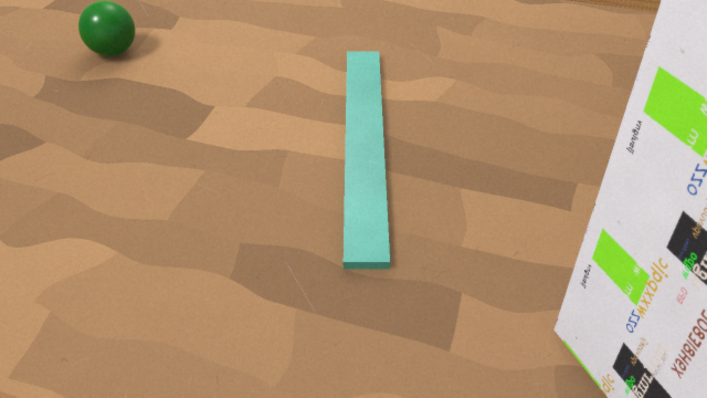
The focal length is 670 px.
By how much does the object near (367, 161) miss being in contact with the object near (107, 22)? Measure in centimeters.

17.0

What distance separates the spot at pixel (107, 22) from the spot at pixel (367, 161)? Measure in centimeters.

24.0

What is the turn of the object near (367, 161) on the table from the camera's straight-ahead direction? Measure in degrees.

0

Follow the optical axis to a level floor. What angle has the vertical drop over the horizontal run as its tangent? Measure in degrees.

42

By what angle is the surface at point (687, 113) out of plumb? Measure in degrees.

0

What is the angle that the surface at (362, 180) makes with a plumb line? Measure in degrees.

90

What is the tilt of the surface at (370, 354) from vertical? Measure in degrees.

90

